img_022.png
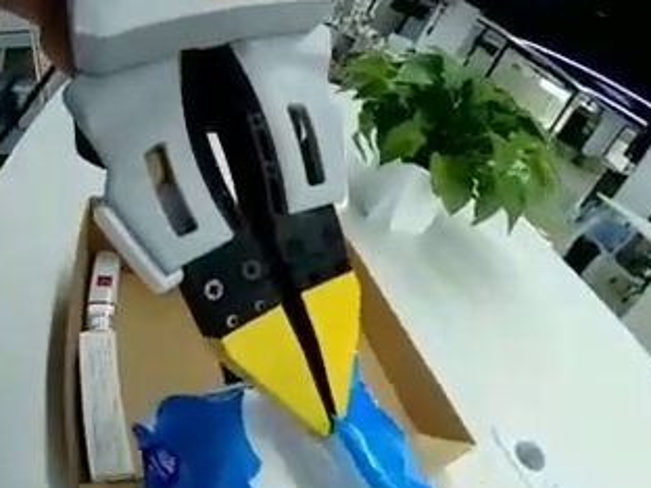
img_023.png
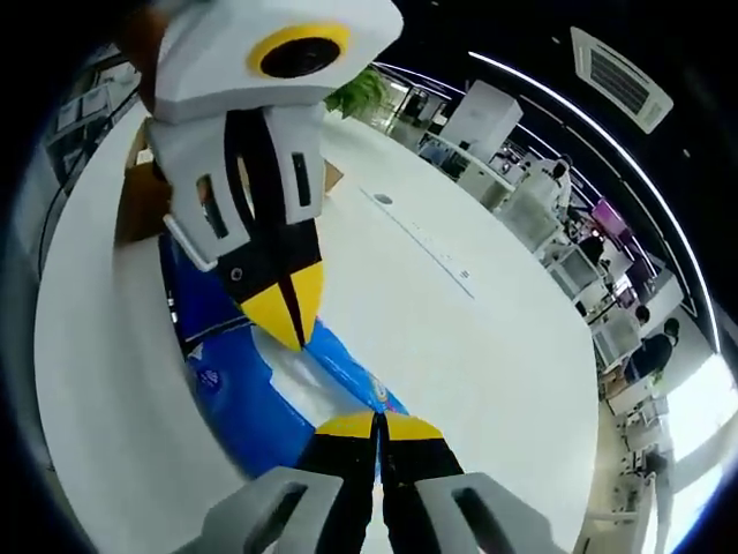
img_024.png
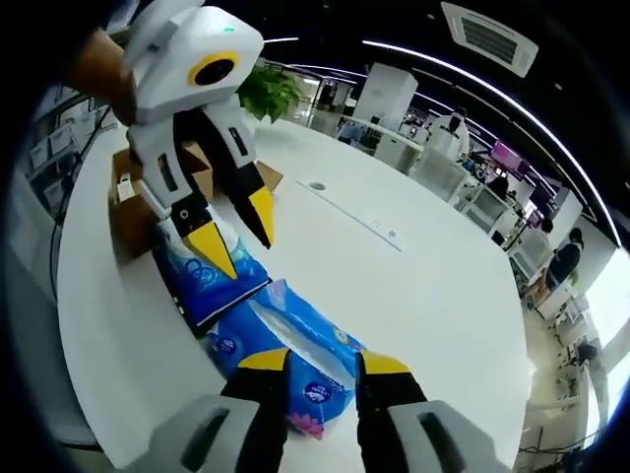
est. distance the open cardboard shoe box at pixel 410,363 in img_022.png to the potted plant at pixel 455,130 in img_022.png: 0.37 meters
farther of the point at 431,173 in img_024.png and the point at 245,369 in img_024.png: The point at 431,173 in img_024.png
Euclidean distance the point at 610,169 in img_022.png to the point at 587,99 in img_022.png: 1.24 meters
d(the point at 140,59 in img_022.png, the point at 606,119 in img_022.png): 6.55 meters
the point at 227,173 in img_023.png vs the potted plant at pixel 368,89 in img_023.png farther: The potted plant at pixel 368,89 in img_023.png
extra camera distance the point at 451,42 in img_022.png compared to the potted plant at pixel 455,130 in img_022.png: 5.54 meters
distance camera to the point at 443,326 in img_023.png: 0.29 meters
